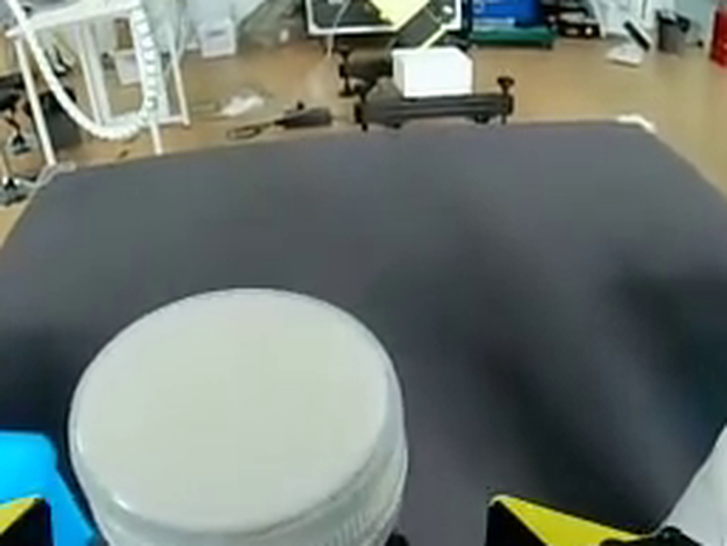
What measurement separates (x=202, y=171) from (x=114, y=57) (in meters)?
2.92

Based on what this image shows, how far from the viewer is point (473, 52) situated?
137.43 inches

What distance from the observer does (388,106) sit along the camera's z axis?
237.6 centimetres

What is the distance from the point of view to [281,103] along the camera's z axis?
2.85 metres

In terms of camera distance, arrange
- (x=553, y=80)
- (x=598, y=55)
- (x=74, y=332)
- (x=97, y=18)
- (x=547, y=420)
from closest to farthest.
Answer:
(x=547, y=420) → (x=74, y=332) → (x=97, y=18) → (x=553, y=80) → (x=598, y=55)

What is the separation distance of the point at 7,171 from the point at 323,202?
2.31 metres

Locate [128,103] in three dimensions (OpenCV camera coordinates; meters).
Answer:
(-1.185, -0.889, 2.826)

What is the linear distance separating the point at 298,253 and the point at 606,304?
0.22 meters

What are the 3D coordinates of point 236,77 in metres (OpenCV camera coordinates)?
(-0.701, -1.116, 3.221)

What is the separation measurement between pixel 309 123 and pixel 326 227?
7.381ft

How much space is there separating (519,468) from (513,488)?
13 millimetres

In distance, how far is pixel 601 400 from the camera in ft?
1.05

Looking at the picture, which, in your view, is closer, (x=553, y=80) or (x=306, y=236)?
(x=306, y=236)

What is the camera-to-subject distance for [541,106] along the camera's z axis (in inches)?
108.25

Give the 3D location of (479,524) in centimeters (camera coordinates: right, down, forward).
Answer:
(5.6, 11.6, 25.9)

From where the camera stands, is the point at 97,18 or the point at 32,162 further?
the point at 32,162

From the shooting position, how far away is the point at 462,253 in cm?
43.5

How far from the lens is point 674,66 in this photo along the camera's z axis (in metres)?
3.39

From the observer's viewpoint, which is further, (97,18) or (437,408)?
(97,18)

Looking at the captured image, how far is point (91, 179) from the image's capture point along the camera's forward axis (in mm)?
550

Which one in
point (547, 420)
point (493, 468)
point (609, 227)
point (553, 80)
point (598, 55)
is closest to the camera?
point (493, 468)

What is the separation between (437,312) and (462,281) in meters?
0.04

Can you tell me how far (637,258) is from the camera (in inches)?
16.90
